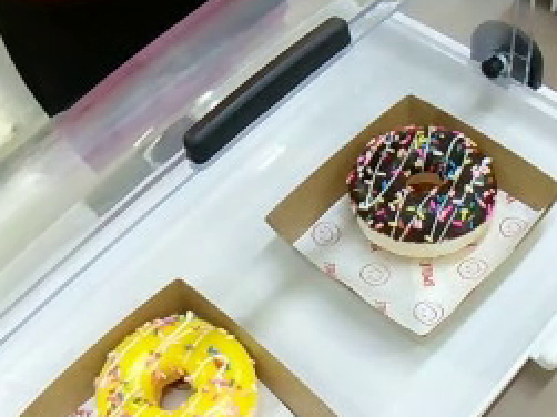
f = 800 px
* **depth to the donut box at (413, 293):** 484 mm
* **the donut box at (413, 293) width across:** 133 mm
